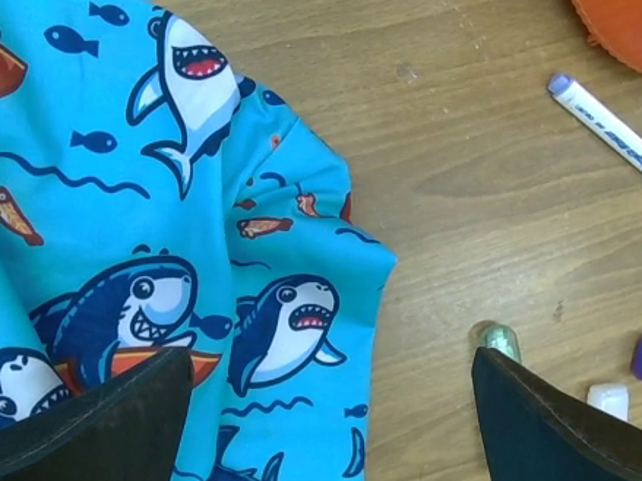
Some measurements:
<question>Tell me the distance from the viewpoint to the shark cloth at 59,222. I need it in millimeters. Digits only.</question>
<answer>222</answer>
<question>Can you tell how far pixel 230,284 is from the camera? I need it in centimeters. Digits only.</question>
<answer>22.2</answer>
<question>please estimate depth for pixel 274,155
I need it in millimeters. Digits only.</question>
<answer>242</answer>
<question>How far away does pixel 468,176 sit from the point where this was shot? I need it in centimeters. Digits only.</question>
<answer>29.4</answer>
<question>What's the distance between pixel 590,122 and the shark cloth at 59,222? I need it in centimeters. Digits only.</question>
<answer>25.8</answer>
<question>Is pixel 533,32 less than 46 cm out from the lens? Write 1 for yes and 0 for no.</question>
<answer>1</answer>
